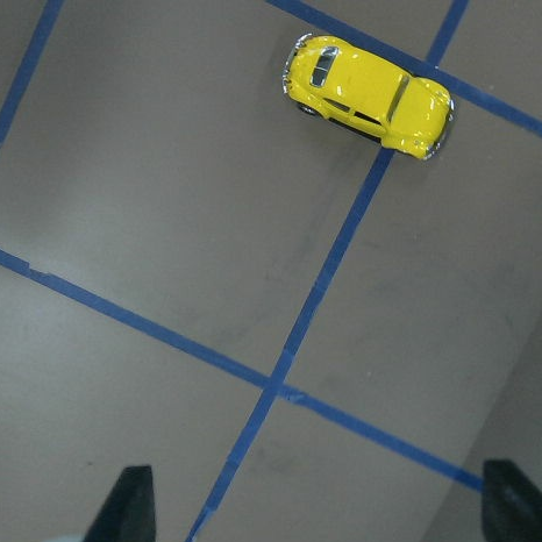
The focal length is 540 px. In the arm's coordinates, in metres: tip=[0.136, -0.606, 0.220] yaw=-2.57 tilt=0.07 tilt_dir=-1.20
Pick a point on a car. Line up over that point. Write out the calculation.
Car: pixel (337, 81)
Spot straight below the gripper: (288, 348)
Error right in the image: about 0.033 m
Error up in the image: about 0.171 m
Image right, in the arm's axes = (cos(yaw), sin(yaw)) = (cos(-2.57), sin(-2.57)) = (-0.841, -0.541)
Image up, in the arm's axes = (-sin(yaw), cos(yaw)) = (0.541, -0.841)
Move = error right * image right + error up * image up = 0.033 * (-0.841, -0.541) + 0.171 * (0.541, -0.841) = (0.065, -0.162) m
New position = tip + move = (0.136, -0.606) + (0.065, -0.162) = (0.201, -0.768) m
Distance to move = sqrt(0.065^2 + (-0.162)^2) = 0.175 m
Lined up already (within 0.02 m)? 0.175 >= 0.02, so no
